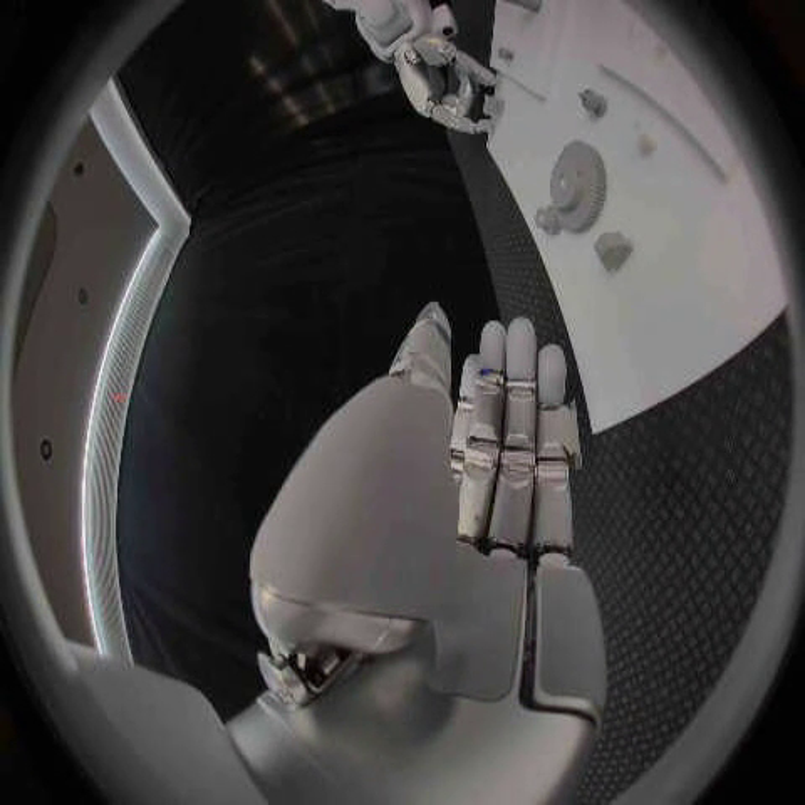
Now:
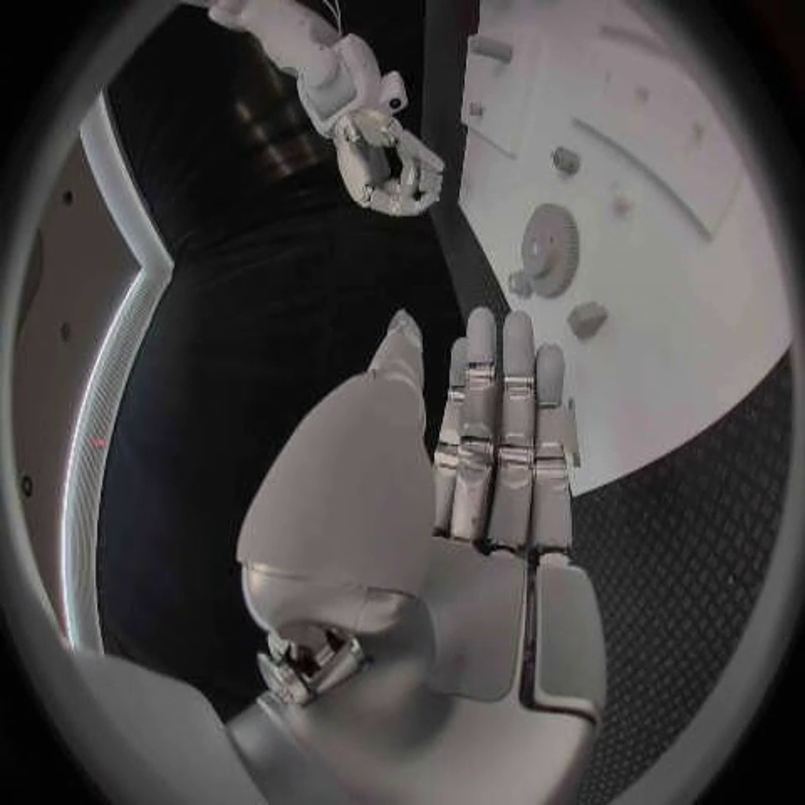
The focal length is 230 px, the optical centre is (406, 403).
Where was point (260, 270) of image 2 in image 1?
[279, 219]
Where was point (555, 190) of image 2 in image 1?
[583, 129]
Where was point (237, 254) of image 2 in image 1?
[254, 205]
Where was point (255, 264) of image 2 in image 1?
[273, 213]
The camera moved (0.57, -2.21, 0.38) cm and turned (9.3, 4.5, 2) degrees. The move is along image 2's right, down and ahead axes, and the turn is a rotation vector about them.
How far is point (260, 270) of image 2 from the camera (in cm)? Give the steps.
In image 1: (279, 219)
Lens distortion: too large to triangulate
Depth by eye ≈ 100.6 cm
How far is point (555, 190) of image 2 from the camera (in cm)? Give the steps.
In image 1: (583, 129)
Lens distortion: too large to triangulate
Depth by eye ≈ 12.4 cm
